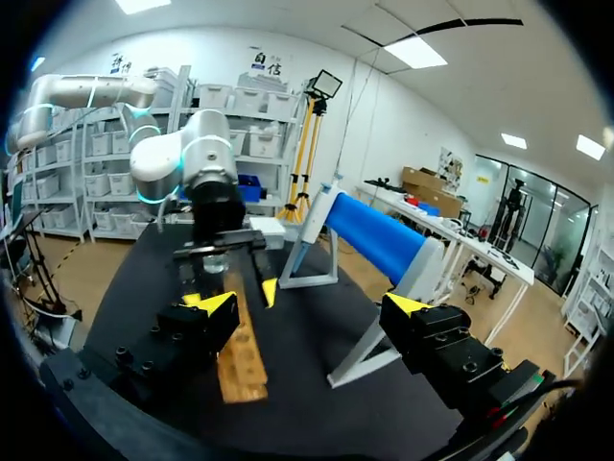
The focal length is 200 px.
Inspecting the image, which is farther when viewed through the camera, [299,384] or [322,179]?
[322,179]

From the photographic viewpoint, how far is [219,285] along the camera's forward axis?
1.475ft

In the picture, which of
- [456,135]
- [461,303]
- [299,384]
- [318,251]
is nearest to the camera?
[299,384]

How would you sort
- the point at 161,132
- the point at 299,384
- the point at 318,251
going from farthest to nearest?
the point at 161,132 > the point at 318,251 > the point at 299,384

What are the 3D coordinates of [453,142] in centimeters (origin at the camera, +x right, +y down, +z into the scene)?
(323.4, -186.2, 349.8)

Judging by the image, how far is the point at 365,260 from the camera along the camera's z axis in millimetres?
2325

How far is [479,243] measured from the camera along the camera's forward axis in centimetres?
130.1

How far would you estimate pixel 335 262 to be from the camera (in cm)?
52.8

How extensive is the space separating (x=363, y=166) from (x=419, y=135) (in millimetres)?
1436

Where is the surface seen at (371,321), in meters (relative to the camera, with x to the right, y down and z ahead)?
(0.142, 0.228, 0.423)

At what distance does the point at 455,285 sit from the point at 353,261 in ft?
4.143

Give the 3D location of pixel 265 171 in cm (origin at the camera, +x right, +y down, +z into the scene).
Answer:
(-55.4, -63.9, 234.3)

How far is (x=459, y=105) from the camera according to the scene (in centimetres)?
239.8

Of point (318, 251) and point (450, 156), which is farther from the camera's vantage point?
point (450, 156)

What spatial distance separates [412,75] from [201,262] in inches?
132.63

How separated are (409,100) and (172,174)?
368.2cm

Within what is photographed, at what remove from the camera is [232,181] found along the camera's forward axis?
310mm

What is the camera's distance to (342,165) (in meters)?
2.715

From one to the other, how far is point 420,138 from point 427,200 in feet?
4.019

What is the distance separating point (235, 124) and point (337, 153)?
1375 millimetres

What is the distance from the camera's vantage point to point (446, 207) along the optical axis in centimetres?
273.5

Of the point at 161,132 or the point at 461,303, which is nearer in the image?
the point at 161,132

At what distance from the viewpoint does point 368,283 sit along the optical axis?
6.241ft
